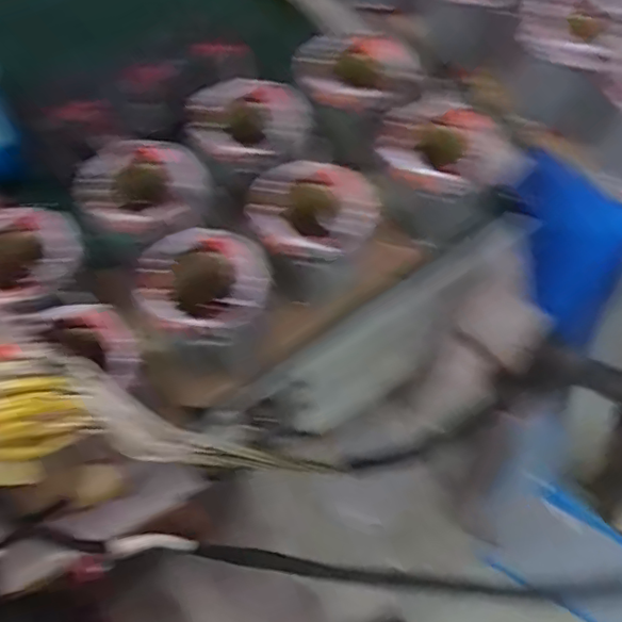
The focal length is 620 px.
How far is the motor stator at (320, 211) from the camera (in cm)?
81.1
